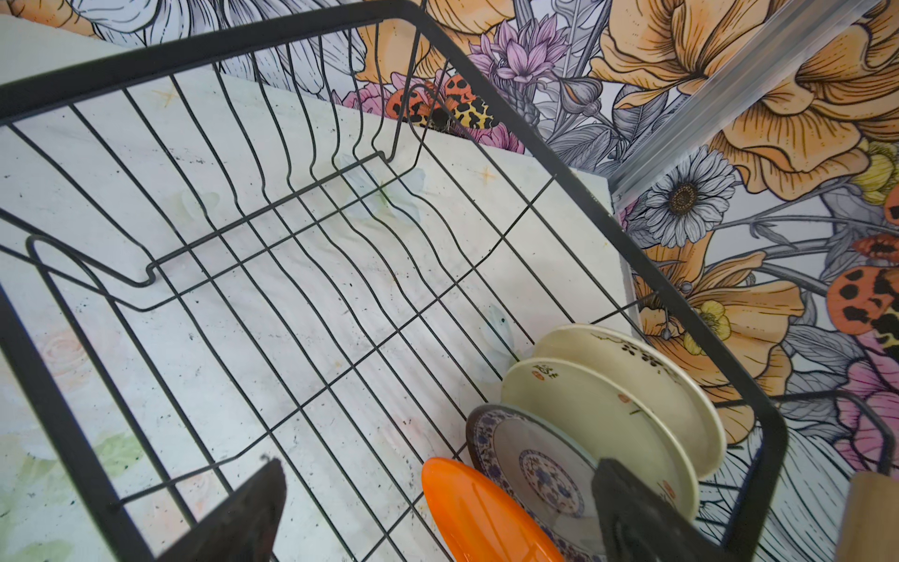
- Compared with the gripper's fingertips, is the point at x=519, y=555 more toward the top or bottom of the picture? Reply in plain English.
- The point at x=519, y=555 is nearer the bottom of the picture than the gripper's fingertips.
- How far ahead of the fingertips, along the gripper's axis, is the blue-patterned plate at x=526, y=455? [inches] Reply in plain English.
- Measured along the approach axis, the fingertips are short of the blue-patterned plate at x=526, y=455 by 4.3 inches.
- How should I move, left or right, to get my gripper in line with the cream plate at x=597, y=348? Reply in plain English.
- The cream plate at x=597, y=348 is positioned to the gripper's right.
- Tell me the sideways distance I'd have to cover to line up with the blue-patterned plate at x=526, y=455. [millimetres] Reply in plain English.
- Measured sideways from the fingers, the position of the blue-patterned plate at x=526, y=455 is 70 millimetres to the right.
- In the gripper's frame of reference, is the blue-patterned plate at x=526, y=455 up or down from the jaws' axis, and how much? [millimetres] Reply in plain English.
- In the end effector's frame, the vertical correction needed to align with the blue-patterned plate at x=526, y=455 is 130 millimetres down.
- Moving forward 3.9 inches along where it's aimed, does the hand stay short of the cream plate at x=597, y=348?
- yes
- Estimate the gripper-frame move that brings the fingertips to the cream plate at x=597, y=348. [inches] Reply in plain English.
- The TCP reaches the cream plate at x=597, y=348 after a tool-frame translation of 4.9 inches to the right, 2.2 inches down and 5.5 inches forward.
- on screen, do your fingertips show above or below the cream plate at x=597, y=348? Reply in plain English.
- In the shot, the fingertips are below the cream plate at x=597, y=348.
